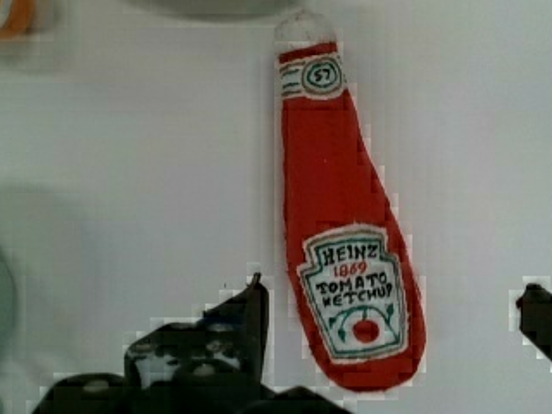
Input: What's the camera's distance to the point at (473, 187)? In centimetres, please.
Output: Approximately 31.4 centimetres.
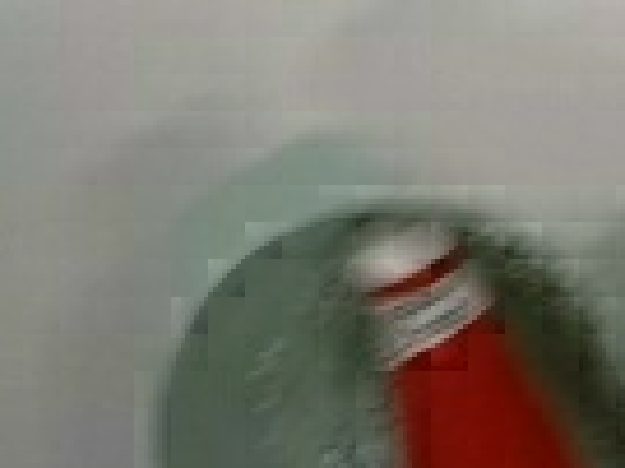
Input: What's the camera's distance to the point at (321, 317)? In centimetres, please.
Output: Approximately 52.1 centimetres.
